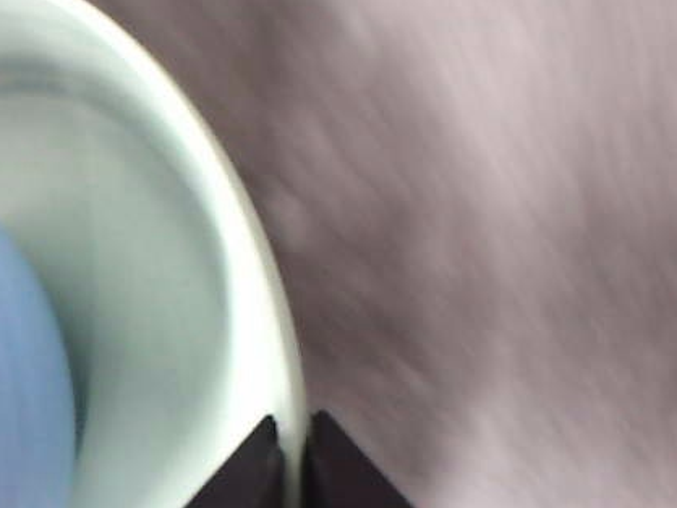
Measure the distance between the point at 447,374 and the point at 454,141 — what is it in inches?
2.05

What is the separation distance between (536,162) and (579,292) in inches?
1.14

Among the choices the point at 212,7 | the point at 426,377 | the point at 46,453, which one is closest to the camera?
the point at 46,453

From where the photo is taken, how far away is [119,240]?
177 mm

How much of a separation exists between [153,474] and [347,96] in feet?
0.335

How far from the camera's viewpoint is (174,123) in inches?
6.04

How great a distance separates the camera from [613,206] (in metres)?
0.153

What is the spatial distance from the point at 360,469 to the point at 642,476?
0.074 m

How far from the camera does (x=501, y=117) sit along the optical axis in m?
0.163

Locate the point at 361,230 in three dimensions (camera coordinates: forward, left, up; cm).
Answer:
(17.3, -0.6, 0.6)

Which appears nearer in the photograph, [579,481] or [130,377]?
[579,481]

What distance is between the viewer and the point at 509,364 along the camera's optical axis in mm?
157

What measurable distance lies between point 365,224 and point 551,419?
5.9 cm

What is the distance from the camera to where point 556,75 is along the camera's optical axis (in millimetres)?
160

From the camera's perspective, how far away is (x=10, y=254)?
0.153 meters

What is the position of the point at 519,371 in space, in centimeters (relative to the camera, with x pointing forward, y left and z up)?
(15.6, -3.8, -2.5)

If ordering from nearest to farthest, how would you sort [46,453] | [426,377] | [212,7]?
[46,453], [426,377], [212,7]

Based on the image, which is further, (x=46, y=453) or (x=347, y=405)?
(x=347, y=405)

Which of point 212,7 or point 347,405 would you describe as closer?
point 347,405

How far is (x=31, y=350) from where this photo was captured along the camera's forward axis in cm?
14.3

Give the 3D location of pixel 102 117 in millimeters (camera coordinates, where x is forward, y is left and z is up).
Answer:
(176, 58, 34)

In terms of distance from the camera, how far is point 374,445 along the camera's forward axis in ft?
0.545

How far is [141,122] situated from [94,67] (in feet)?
0.056
